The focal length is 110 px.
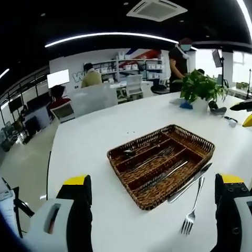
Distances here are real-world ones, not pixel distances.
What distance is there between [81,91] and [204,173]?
1.196 m

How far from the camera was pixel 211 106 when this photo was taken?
670 mm

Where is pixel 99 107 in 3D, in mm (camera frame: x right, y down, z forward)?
(-286, -196, 1146)

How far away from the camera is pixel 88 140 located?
1.959 feet

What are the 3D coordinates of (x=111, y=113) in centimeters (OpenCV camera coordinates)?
(-12.1, -10.9, 94.5)

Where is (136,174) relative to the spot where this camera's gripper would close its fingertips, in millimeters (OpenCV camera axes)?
(8, 110, 227)

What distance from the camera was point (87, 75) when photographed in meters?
2.102

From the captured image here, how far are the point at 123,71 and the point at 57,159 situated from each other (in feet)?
17.544

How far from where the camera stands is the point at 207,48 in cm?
322.7

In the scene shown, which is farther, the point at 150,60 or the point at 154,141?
the point at 150,60

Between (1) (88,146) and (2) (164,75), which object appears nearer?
(1) (88,146)

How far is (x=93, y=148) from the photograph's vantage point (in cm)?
52.2

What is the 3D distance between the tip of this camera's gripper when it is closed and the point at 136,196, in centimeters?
21.3

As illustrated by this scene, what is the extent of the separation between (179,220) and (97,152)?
0.418 meters

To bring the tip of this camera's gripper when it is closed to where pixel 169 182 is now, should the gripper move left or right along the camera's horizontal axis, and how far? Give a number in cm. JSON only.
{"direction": "right", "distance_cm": 10.5}

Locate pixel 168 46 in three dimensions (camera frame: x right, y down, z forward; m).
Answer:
(2.171, -4.630, 4.795)

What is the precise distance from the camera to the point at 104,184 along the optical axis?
0.332 m

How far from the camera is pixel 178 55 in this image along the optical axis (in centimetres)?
124.9

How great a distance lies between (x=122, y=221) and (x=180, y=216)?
153 mm

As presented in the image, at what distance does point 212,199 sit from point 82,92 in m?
1.256

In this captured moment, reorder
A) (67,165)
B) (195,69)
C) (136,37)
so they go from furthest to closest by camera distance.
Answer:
(136,37)
(195,69)
(67,165)

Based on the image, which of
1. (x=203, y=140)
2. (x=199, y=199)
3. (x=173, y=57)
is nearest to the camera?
(x=199, y=199)

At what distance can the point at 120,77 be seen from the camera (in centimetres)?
511.6

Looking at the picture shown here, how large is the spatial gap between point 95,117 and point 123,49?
530.7 cm

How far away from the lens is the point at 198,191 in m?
0.232

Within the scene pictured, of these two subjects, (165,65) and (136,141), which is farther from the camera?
(165,65)

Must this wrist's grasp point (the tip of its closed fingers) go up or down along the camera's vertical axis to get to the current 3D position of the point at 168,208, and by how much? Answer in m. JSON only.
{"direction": "down", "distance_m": 0.167}
